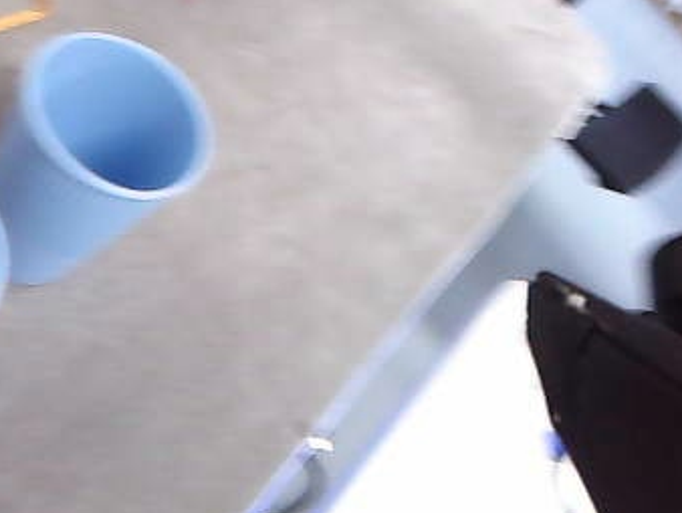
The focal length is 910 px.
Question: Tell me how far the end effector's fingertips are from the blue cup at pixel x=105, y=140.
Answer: 30.9 centimetres

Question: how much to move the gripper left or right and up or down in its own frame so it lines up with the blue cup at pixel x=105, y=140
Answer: 5.5 centimetres left, 8.9 centimetres down

